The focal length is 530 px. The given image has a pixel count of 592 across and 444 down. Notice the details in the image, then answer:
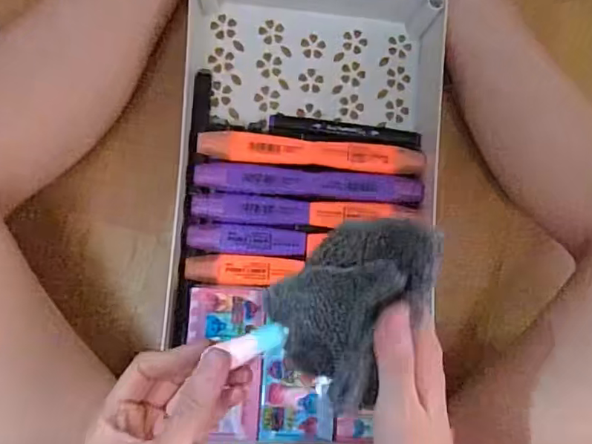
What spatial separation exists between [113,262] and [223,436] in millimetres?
184

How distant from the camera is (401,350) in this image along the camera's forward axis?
0.26 metres

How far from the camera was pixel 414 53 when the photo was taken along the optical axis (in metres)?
0.52

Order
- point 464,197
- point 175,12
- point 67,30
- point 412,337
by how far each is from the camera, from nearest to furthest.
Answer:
1. point 412,337
2. point 67,30
3. point 175,12
4. point 464,197

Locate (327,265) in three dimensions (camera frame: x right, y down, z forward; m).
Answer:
(0.018, 0.025, 0.299)

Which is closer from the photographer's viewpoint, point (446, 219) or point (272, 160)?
point (272, 160)

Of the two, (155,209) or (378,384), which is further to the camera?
(155,209)

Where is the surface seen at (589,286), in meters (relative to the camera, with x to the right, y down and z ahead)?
(0.252, 0.055, 0.439)

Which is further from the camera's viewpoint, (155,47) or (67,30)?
(155,47)

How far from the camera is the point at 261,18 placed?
503 mm

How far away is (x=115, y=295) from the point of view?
1.622ft

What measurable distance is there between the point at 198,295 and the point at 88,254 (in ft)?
0.40

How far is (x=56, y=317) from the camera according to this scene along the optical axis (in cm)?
41.1

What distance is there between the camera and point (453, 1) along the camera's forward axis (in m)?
0.46

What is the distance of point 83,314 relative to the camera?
485 millimetres

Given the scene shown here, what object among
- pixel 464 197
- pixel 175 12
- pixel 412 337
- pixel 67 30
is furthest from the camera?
pixel 464 197

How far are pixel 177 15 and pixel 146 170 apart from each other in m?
0.14

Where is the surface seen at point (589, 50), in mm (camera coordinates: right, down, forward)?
(311, -182, 537)

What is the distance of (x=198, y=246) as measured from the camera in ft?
1.53

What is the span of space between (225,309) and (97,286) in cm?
13.1

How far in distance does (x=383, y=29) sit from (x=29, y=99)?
1.066 feet

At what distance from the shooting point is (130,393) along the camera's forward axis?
30.5 cm

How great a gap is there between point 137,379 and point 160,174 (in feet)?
0.79
